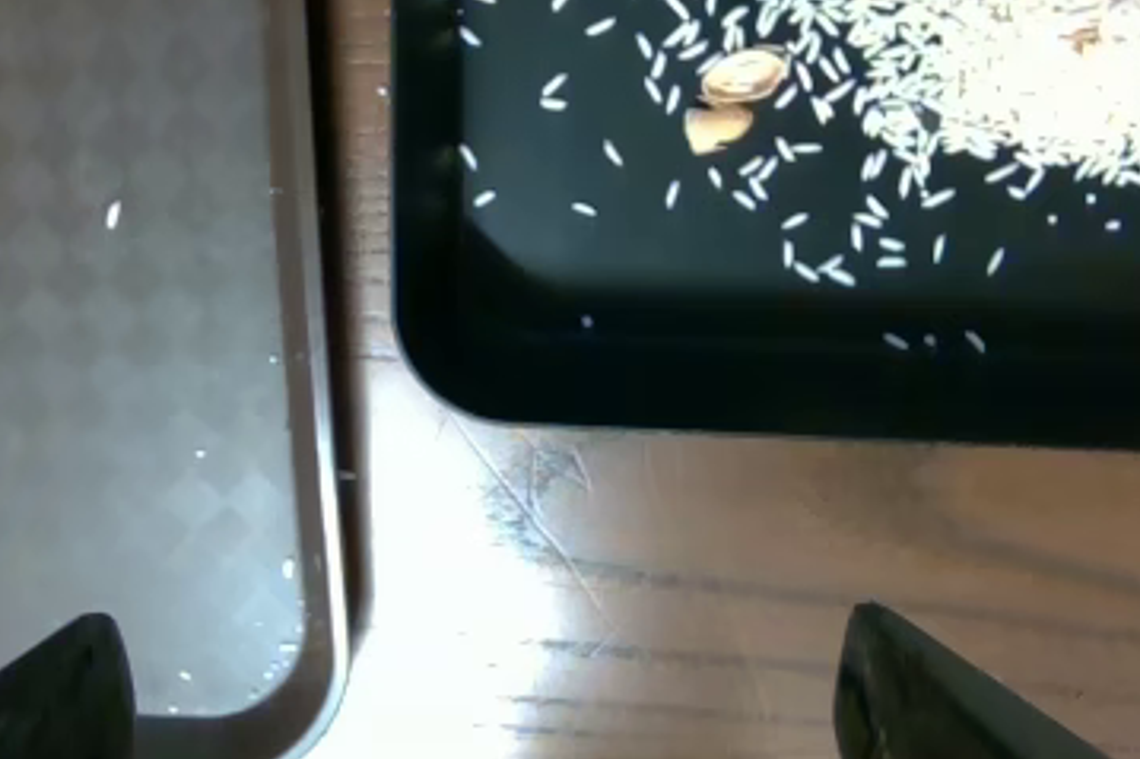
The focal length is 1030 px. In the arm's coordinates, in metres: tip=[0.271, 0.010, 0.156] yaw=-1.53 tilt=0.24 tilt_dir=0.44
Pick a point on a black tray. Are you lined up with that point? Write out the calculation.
Black tray: at (633, 315)
Spot straight below the gripper: (531, 326)
Offset right in the image ≈ 0.025 m
Offset up in the image ≈ 0.003 m
Image right, in the arm's axes = (cos(yaw), sin(yaw)) = (cos(-1.53), sin(-1.53)) = (0.041, -0.999)
Image up, in the arm's axes = (-sin(yaw), cos(yaw)) = (0.999, 0.041)
Move = offset right · image right + offset up · image up = 0.025 · (0.041, -0.999) + 0.003 · (0.999, 0.041) = (0.004, -0.025) m
Goal = tip + move = (0.271, 0.010) + (0.004, -0.025) = (0.275, -0.015) m
Length of the move = √(0.004² + (-0.025)²) = 0.025 m
Lined up (within 0.02 m)? 0.025 ≥ 0.02, so no
